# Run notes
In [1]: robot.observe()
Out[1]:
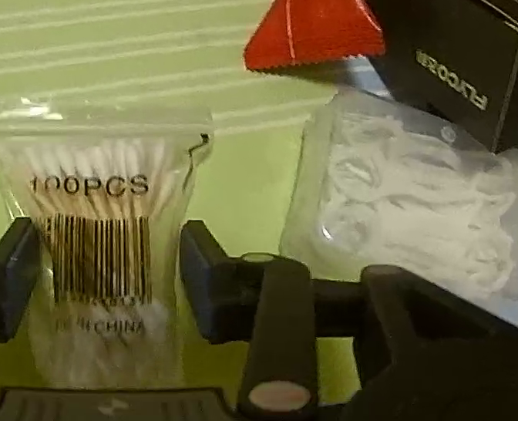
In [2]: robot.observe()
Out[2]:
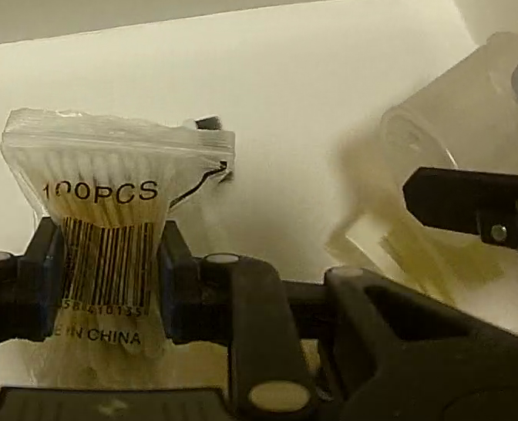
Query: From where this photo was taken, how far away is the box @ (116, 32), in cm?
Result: 25.2 cm.
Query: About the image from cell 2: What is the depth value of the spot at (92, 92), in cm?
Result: 24.1 cm.
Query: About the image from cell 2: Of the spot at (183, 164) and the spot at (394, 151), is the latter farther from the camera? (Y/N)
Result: Y.
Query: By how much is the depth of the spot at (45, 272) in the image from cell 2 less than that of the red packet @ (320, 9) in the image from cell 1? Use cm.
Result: 7.7 cm.
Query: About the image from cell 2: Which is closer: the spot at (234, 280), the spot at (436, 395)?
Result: The spot at (436, 395).
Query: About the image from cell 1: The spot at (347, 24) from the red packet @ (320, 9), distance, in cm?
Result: 1.1 cm.
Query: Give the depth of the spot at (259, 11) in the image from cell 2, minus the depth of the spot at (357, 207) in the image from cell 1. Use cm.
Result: 10.6 cm.
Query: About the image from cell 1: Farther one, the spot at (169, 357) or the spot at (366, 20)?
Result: The spot at (366, 20).
